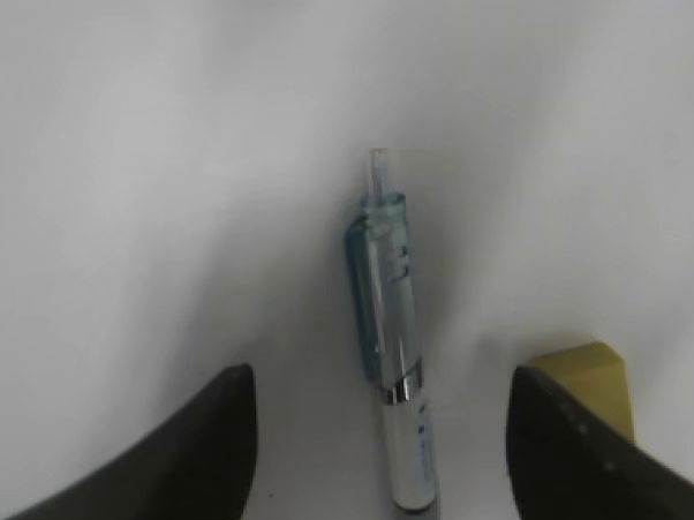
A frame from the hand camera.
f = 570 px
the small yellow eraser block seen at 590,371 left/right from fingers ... Right by 5.3 cm.
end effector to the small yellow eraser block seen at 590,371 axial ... 2.1 cm.
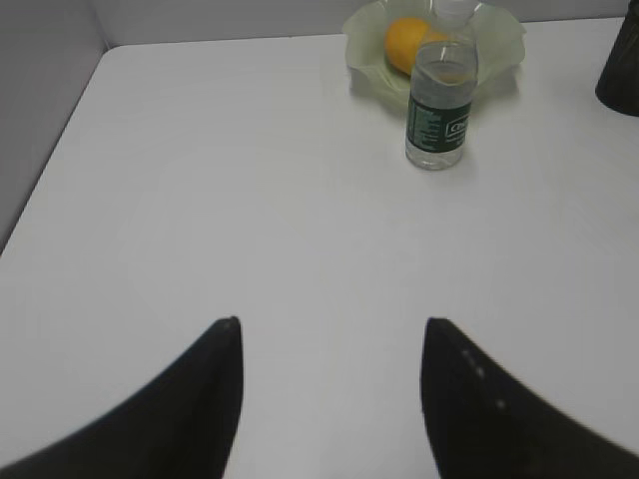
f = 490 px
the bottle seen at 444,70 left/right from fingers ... Right by 10.4 cm.
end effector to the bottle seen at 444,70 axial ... 34.5 cm.
